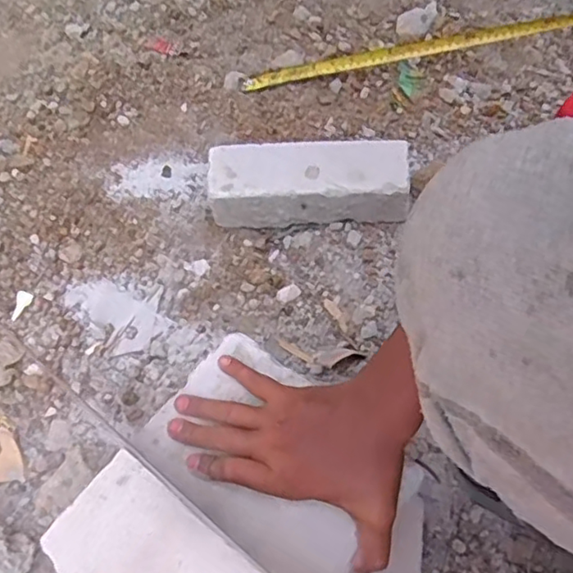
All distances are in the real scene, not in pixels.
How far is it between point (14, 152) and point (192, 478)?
535 mm

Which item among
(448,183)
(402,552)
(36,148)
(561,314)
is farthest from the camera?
(36,148)

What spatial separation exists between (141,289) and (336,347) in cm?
23.5

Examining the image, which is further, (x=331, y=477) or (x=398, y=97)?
(x=398, y=97)

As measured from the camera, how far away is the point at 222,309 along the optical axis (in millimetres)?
693

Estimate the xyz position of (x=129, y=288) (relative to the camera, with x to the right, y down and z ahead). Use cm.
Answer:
(-18.0, 0.3, 71.1)

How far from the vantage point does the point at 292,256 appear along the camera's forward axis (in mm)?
727

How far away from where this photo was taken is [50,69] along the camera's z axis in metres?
0.869

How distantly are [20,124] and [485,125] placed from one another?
0.612 metres

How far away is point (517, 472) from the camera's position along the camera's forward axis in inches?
8.81

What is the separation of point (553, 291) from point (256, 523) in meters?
0.332

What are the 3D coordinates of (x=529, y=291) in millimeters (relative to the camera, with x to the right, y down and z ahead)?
(77, 2, 192)

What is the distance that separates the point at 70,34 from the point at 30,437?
589 millimetres

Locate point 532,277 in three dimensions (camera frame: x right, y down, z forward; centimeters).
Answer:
(7.8, -0.3, 19.2)

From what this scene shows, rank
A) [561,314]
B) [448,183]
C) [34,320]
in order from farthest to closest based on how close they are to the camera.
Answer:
[34,320], [448,183], [561,314]

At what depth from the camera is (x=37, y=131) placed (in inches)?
32.03

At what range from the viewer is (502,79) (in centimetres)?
82.6

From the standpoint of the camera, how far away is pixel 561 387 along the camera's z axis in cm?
19.5

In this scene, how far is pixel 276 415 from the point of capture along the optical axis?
45.7 cm

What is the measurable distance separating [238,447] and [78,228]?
1.363 feet

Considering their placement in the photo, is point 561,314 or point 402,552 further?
point 402,552

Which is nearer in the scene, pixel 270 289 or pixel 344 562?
pixel 344 562

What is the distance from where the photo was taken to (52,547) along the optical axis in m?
0.465
